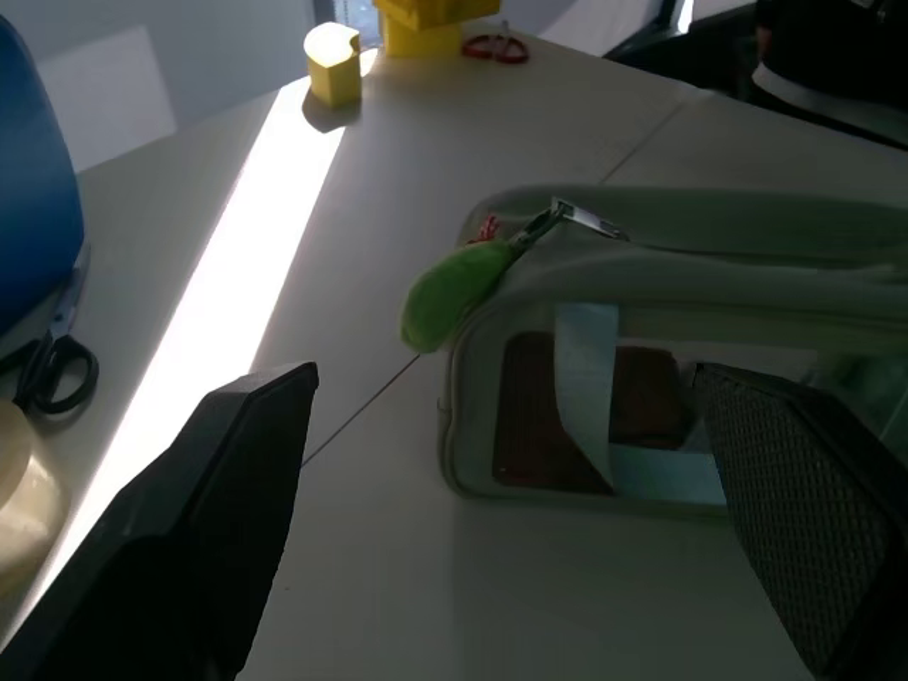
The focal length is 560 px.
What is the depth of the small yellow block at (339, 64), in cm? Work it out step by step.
Real size ≈ 5.9 cm
Edges: (307, 66), (360, 63)
Size in the image = √((360 - 307)² + (66 - 63)²) = 53 px
Depth = focal length × real size / size in the image = 560 × 5.9 / 53 = 62.3 cm
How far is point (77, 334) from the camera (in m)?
0.414
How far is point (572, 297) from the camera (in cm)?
21.6
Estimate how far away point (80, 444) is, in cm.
34.9
